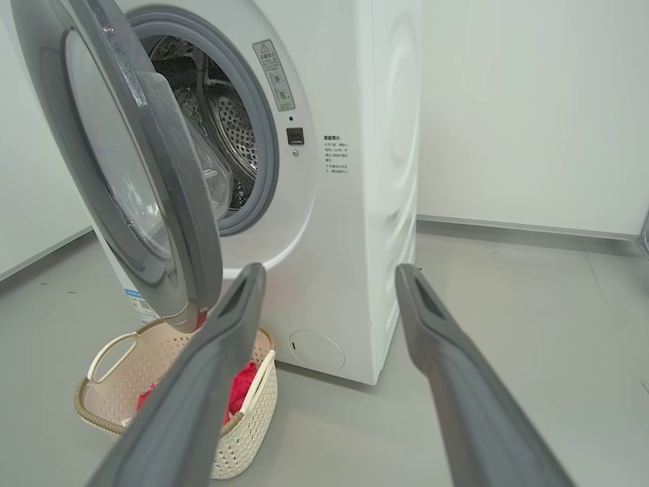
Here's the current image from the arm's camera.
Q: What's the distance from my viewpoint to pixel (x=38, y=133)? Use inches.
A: 40.2 in
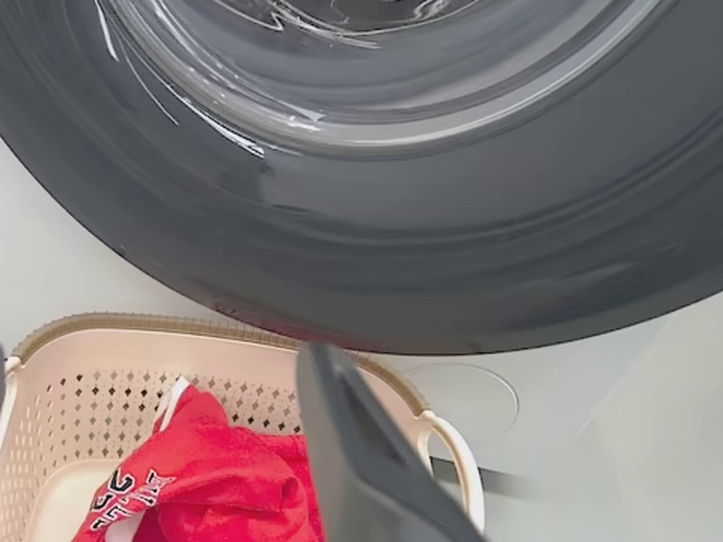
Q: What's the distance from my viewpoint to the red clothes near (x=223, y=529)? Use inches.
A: 14.9 in
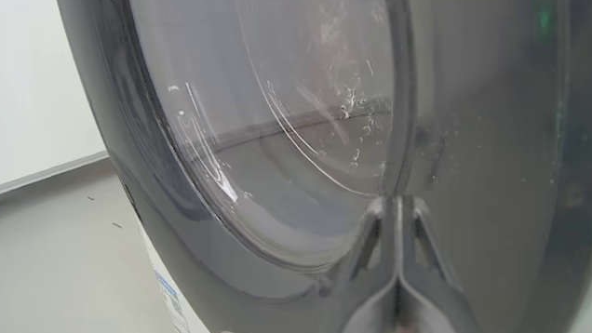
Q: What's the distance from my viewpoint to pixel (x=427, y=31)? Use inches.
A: 5.5 in
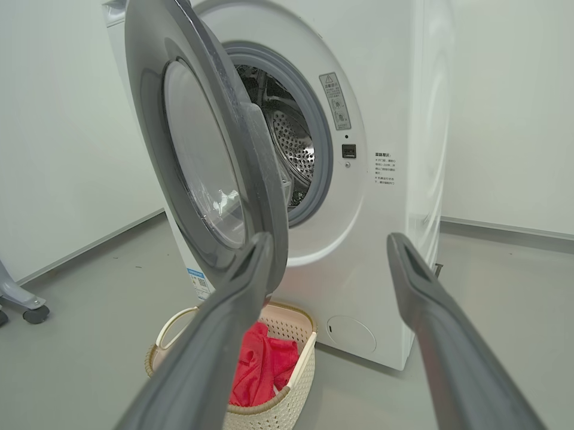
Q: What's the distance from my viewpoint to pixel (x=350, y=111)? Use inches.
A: 16.1 in
